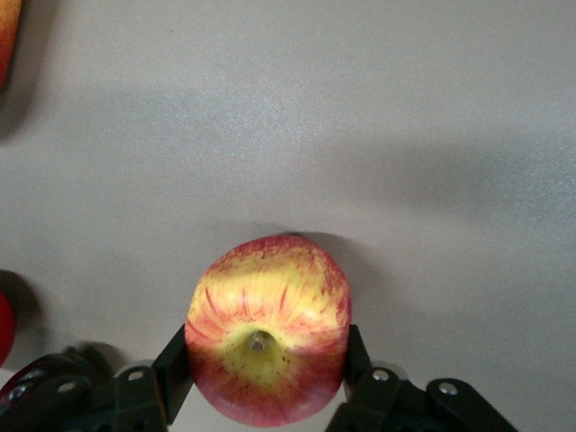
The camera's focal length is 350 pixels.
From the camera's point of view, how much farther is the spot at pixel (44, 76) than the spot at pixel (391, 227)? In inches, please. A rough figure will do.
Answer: ~1 inch.
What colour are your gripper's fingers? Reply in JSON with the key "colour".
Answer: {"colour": "black"}
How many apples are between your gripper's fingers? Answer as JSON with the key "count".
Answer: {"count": 1}
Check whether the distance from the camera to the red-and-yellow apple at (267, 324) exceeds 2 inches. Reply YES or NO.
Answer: YES.
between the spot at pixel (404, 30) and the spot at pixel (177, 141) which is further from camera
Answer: The spot at pixel (177, 141).
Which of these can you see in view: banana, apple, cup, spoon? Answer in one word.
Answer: Apple
